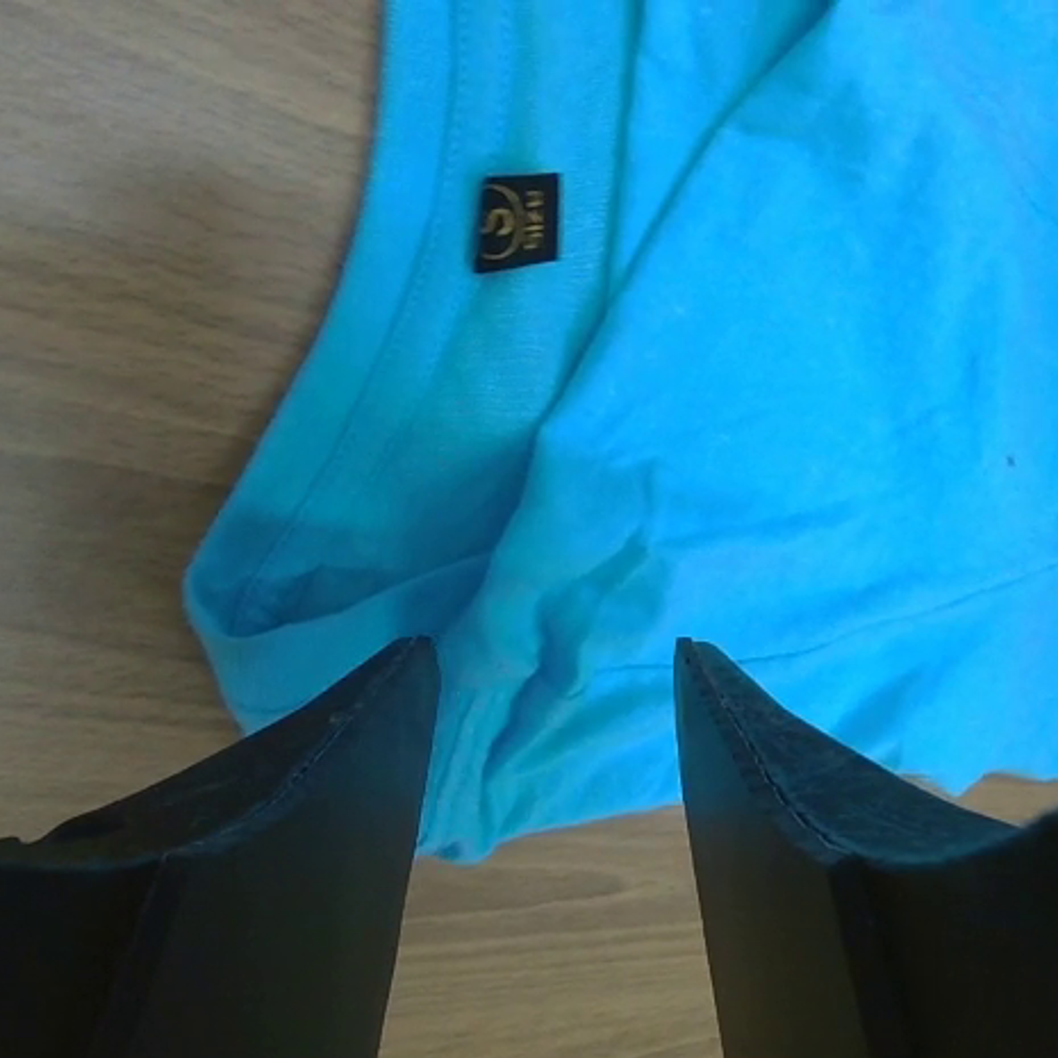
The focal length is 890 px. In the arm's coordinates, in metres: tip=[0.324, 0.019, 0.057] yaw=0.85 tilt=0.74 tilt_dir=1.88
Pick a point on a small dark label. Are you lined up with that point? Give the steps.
Small dark label: at (519, 217)
Where the gripper would land, going straight down: (495, 604)
Offset right in the picture ≈ 0.008 m
Offset up in the picture ≈ 0.072 m
Picture right, in the arm's axes = (cos(yaw), sin(yaw)) = (cos(0.85), sin(0.85)) = (0.660, 0.751)
Picture up, in the arm's axes = (-sin(yaw), cos(yaw)) = (-0.751, 0.660)
Move = offset right × picture right + offset up × picture up = 0.008 × (0.660, 0.751) + 0.072 × (-0.751, 0.660) = (-0.049, 0.054) m
Goal = tip + move = (0.324, 0.019) + (-0.049, 0.054) = (0.275, 0.073) m
Distance to move = √((-0.049)² + 0.054²) = 0.073 m
Lined up (within 0.02 m)? 0.073 ≥ 0.02, so no
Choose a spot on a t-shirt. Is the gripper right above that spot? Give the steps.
T-shirt: at (872, 397)
Where the gripper would land, going straight down: (495, 604)
Offset right in the picture ≈ 0.096 m
Offset up in the picture ≈ 0.035 m
Picture right, in the arm's axes = (cos(yaw), sin(yaw)) = (cos(0.85), sin(0.85)) = (0.660, 0.751)
Picture up, in the arm's axes = (-sin(yaw), cos(yaw)) = (-0.751, 0.660)
Move = offset right × picture right + offset up × picture up = 0.096 × (0.660, 0.751) + 0.035 × (-0.751, 0.660) = (0.037, 0.095) m
Goal = tip + move = (0.324, 0.019) + (0.037, 0.095) = (0.361, 0.114) m
Distance to move = √(0.037² + 0.095²) = 0.102 m
Lined up (within 0.02 m)? 0.102 ≥ 0.02, so no
